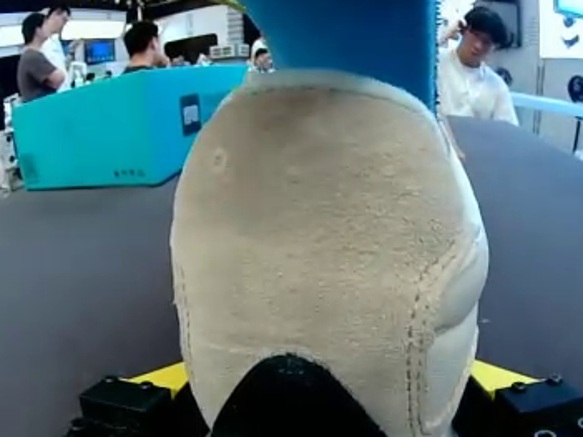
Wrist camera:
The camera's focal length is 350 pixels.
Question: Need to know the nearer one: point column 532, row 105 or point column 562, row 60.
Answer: point column 532, row 105

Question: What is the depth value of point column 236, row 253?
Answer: 62mm

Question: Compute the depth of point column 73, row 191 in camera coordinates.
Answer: 423mm

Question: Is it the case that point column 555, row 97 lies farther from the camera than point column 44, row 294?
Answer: yes

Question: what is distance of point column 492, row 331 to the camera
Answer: 152mm

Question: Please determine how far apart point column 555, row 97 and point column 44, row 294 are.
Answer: 5105mm

